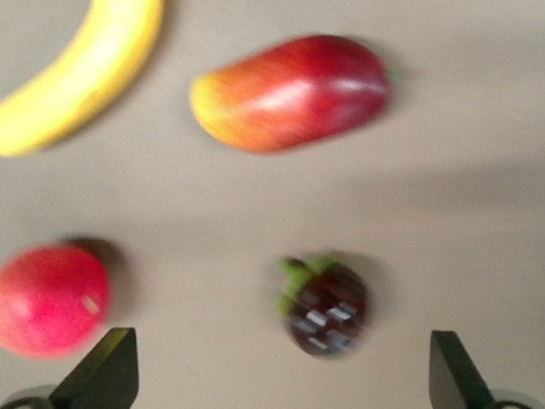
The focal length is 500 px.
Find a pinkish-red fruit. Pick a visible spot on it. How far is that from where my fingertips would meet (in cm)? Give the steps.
Where the fingertips would meet: at (283, 356), depth ~ 16.4 cm
Pinkish-red fruit: at (44, 299), depth ~ 32.0 cm
Ahead = object depth - fingertip depth = 32.0 - 16.4 = 15.6 cm
Right of the fingertips ~ -16.5 cm
Down from the fingertips ~ 2.3 cm
Distance = sqrt(ahead**2 + right**2 + down**2) = sqrt(15.6**2 + (-16.5)**2 + 2.3**2) = 22.8 cm
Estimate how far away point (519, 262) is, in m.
0.34
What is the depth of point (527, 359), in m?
0.35
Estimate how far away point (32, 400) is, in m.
0.11
